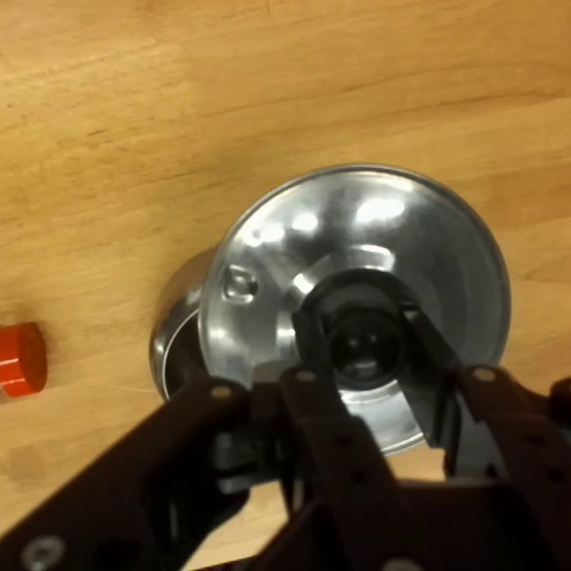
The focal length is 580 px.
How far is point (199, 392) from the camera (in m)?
0.117
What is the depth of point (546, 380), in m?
0.424
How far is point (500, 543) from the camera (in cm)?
8.3
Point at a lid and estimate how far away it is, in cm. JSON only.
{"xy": [17, 347], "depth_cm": 33.5}
